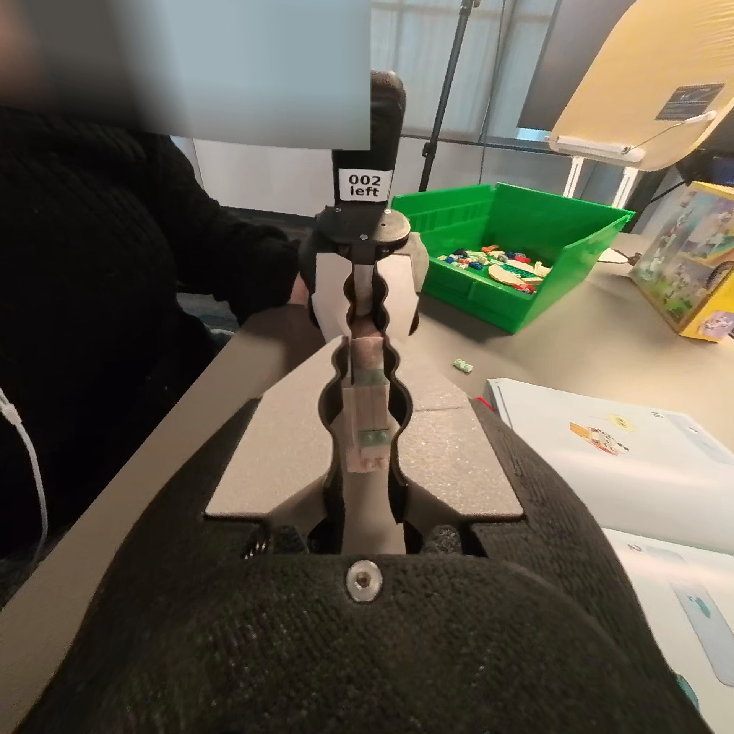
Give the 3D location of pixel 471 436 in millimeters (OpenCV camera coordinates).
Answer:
(28, 19, 82)

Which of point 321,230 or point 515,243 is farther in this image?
point 515,243

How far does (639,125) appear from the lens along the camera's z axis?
0.485 metres

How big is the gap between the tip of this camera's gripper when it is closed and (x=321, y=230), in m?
0.119

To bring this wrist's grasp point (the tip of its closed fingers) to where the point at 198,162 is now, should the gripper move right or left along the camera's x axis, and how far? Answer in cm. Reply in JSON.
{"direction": "left", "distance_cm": 151.5}

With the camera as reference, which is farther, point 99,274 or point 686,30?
point 686,30

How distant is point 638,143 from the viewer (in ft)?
1.574

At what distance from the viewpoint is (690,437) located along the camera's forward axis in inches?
9.51

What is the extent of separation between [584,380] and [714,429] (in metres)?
0.100

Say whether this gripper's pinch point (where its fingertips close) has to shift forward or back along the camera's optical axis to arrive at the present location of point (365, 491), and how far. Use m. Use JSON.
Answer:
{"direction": "forward", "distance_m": 0.038}

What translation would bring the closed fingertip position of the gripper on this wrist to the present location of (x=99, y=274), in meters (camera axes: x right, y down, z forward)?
(-0.187, -0.051, 0.062)

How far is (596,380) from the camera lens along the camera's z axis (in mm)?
298

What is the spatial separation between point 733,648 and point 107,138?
47.2 cm

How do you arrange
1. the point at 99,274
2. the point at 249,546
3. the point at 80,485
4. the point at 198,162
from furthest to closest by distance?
the point at 198,162 → the point at 80,485 → the point at 99,274 → the point at 249,546

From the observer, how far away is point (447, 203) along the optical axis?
0.461 m

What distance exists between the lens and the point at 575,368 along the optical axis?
310 millimetres

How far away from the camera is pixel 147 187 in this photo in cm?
28.4

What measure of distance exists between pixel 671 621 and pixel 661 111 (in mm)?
660

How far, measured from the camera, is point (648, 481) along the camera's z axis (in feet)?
0.662

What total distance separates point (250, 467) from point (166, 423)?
0.609 ft

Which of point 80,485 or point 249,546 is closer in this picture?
point 249,546

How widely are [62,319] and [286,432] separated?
0.691 feet

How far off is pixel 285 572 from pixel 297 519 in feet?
0.055

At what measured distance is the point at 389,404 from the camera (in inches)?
4.40

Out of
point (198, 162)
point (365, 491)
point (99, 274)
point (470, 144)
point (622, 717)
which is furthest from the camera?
point (198, 162)

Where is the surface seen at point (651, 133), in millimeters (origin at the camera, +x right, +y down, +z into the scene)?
(427, -350, 462)

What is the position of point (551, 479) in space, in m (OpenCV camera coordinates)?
(0.042, 0.026, 0.070)
